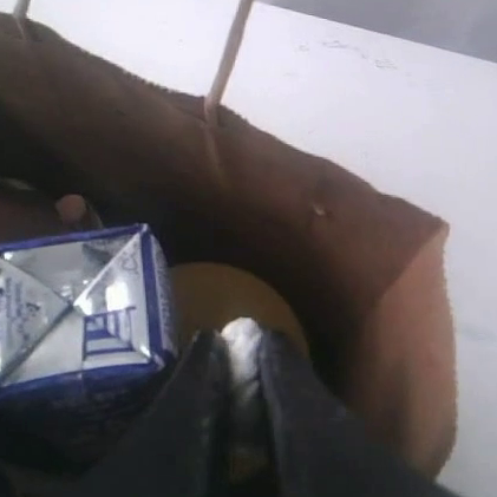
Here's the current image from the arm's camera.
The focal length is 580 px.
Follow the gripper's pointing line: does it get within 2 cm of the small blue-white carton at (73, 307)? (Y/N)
N
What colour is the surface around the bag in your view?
White
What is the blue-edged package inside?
A brown paper bag
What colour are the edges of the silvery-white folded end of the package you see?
Blue
